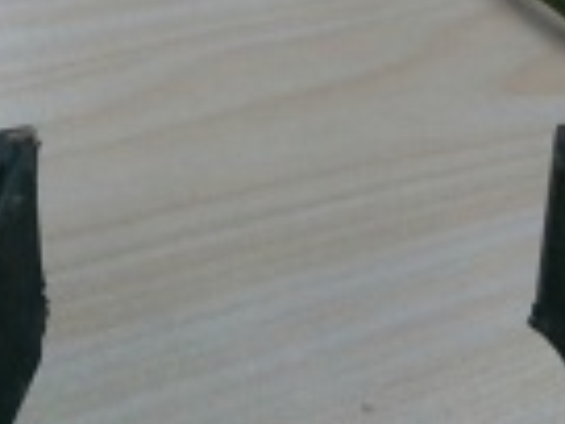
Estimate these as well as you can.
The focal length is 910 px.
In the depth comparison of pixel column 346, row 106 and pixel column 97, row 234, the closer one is pixel column 97, row 234.
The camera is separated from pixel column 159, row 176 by 167 millimetres.
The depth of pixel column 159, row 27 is 196 millimetres.
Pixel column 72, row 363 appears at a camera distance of 138 millimetres.
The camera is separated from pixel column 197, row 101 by 182 millimetres.
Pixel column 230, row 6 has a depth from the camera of 206 millimetres.
